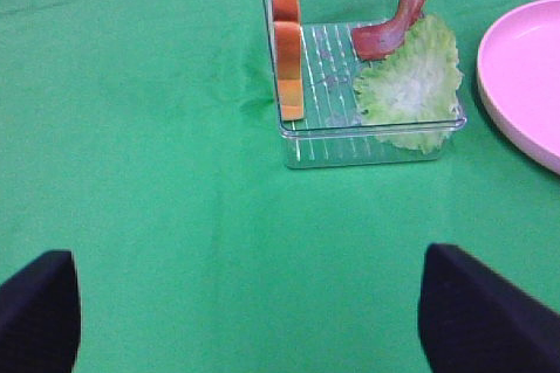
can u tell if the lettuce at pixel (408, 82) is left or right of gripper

Right.

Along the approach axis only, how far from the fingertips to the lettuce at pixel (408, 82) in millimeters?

365 mm.

